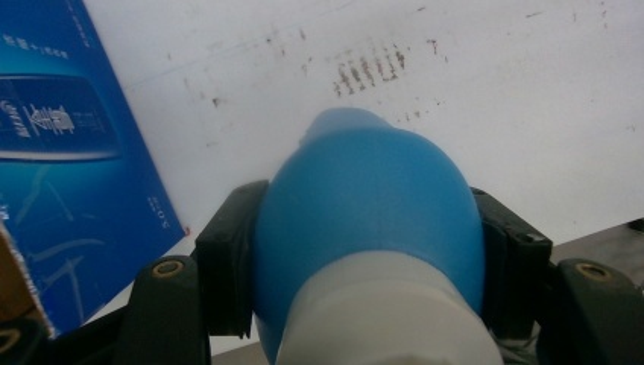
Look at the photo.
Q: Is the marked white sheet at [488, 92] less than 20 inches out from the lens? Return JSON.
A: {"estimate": true}
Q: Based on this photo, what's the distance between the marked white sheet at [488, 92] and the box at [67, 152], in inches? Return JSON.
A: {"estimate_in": 14.0}
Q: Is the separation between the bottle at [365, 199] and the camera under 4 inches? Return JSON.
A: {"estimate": true}
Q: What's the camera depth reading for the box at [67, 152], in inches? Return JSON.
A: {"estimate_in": 8.6}
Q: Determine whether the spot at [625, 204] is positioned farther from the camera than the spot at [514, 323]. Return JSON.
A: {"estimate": true}
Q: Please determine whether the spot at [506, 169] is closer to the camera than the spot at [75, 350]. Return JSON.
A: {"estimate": false}
